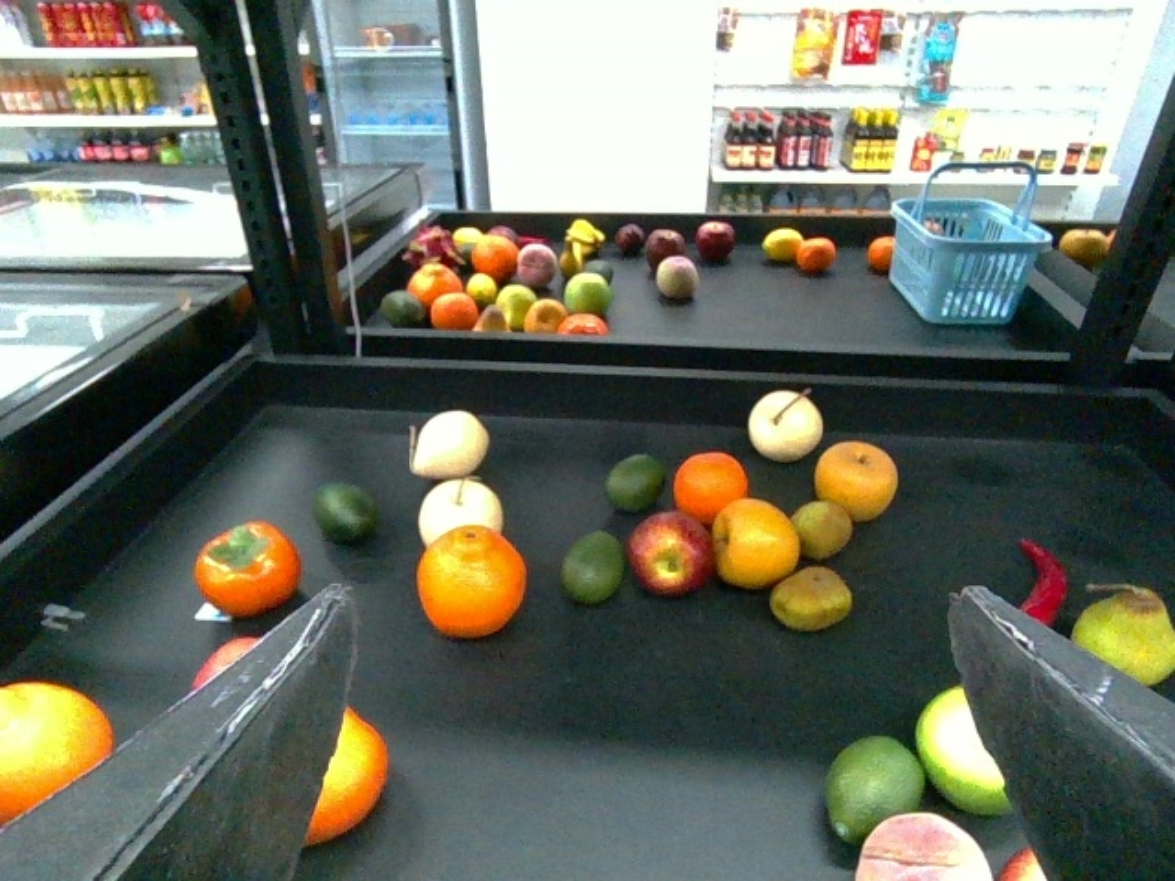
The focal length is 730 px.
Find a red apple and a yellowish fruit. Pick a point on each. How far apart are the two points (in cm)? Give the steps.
Red apple: pixel (674, 553), depth ≈ 70.3 cm
Yellowish fruit: pixel (825, 529), depth ≈ 75.0 cm
Offset in the image plane ≈ 16.1 cm
Depth offset = 75.0 - 70.3 = 4.7 cm
Straight-line distance = √(offset in the image plane² + depth offset²) = √(16.1² + 4.7²) = 16.8 cm
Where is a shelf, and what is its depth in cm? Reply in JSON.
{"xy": [606, 718], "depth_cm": 59.9}
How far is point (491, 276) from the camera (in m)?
1.743
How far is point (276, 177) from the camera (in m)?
1.006
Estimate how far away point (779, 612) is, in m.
0.679
